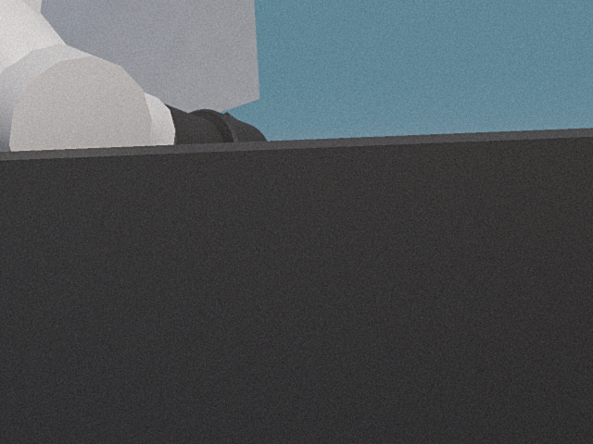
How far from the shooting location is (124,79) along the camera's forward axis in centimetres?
117.2

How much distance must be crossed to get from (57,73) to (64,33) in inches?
208.88

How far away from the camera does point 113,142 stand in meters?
1.178

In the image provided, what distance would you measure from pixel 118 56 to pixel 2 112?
216.45 inches

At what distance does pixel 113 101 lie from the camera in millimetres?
1172

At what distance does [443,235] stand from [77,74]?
228 mm

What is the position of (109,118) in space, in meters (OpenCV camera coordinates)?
(-0.107, -0.059, 1.173)

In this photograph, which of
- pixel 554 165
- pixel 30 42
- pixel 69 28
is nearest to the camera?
pixel 554 165

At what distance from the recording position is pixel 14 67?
3.856 feet

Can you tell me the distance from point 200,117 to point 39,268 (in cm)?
19.9

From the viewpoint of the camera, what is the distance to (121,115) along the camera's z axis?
1176mm

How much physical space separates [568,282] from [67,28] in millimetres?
5399

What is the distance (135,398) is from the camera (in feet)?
3.751

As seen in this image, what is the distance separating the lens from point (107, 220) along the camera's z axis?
1115 mm

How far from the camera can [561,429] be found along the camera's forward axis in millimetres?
1140

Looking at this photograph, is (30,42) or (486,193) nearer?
(486,193)

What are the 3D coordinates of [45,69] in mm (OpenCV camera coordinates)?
(-141, -85, 1149)

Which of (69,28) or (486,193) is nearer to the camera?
(486,193)

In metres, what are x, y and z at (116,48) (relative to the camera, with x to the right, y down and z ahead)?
(-0.581, -0.560, 6.609)

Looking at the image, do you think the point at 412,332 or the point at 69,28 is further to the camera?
the point at 69,28

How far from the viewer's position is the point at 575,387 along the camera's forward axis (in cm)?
113.3

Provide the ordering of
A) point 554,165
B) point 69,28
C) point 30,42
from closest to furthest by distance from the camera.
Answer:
1. point 554,165
2. point 30,42
3. point 69,28

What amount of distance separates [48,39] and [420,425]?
0.312 metres
